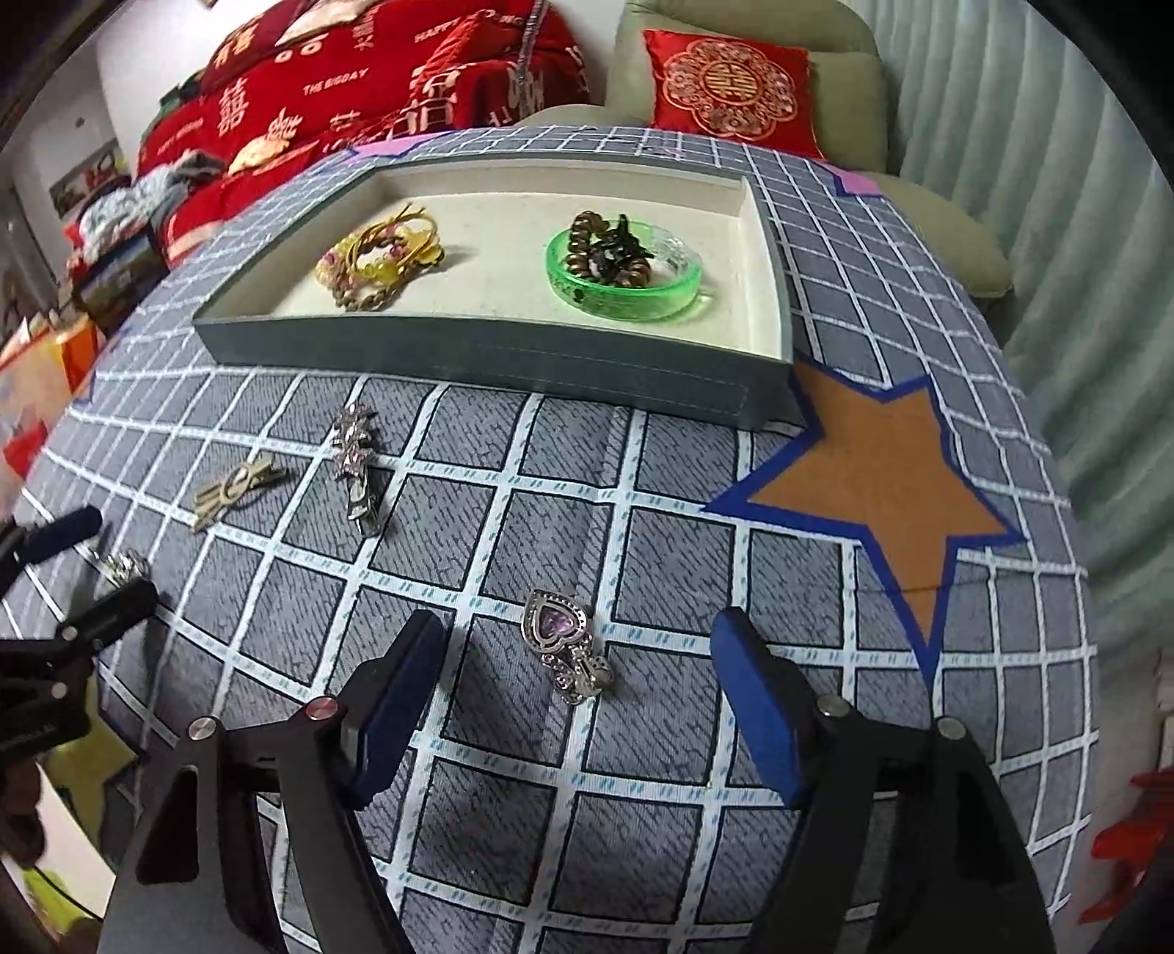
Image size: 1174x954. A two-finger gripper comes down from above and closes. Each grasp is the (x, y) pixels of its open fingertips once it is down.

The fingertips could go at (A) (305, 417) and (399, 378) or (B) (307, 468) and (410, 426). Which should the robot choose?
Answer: B

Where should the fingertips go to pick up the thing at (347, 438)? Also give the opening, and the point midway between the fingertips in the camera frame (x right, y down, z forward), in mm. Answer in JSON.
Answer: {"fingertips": [[310, 479], [410, 454]], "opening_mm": 42, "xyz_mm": [-79, -13, 152]}

